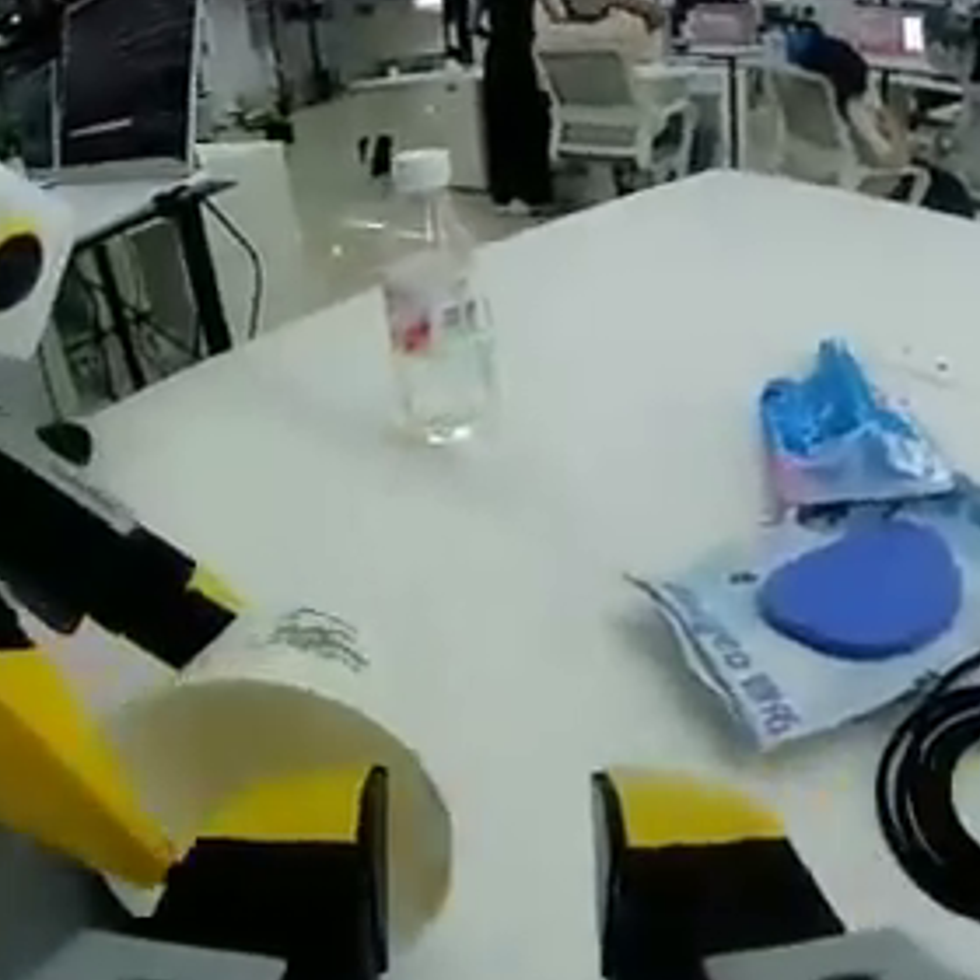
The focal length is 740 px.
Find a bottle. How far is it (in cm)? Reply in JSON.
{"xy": [432, 302], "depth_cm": 40.5}
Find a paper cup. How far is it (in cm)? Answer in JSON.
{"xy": [292, 687], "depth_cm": 11.2}
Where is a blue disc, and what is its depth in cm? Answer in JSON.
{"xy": [869, 593], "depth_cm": 29.7}
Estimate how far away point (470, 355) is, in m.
0.429
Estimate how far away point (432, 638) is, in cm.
32.1
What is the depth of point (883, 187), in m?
2.111
